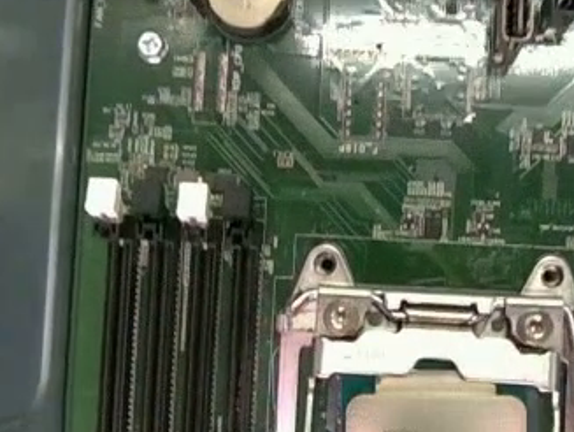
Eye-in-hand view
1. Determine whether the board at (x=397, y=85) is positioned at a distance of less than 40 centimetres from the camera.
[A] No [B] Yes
[B] Yes
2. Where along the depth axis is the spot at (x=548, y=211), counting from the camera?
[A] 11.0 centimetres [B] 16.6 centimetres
[B] 16.6 centimetres
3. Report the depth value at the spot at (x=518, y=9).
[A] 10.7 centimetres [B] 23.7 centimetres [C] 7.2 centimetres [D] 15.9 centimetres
[D] 15.9 centimetres
